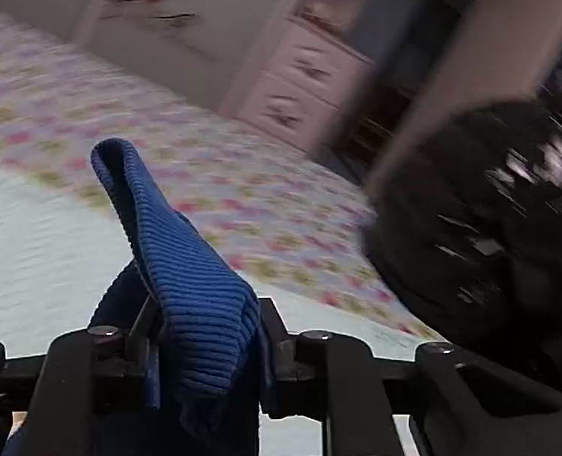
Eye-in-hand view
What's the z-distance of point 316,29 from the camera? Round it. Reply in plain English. Seen from the camera, point 316,29 lies at a depth of 2.38 m.
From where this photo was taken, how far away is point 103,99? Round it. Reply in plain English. In this image, the depth of point 103,99 is roughly 1.07 m.
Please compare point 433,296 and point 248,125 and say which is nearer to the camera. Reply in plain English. Out of point 433,296 and point 248,125, closest to the camera is point 433,296.
